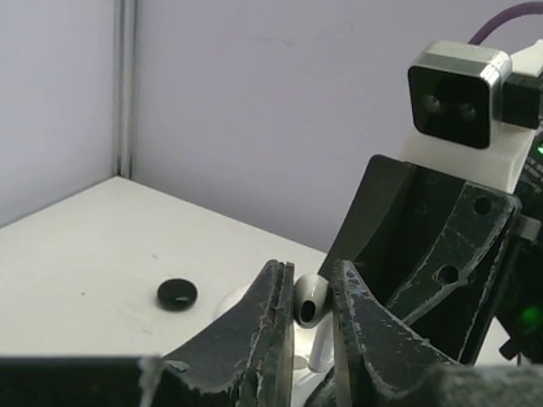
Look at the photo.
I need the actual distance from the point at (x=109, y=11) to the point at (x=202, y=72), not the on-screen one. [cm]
16.8 cm.
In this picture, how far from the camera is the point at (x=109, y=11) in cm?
81.7 cm.
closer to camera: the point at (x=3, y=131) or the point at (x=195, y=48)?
The point at (x=3, y=131).
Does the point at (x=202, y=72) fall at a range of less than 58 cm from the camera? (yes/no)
No.
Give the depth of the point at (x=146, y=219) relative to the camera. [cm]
80.9 cm.
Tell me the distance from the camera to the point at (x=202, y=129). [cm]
86.7 cm.
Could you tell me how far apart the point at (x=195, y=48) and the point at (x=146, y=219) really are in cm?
27.9 cm.
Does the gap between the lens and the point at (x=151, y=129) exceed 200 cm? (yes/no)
No.
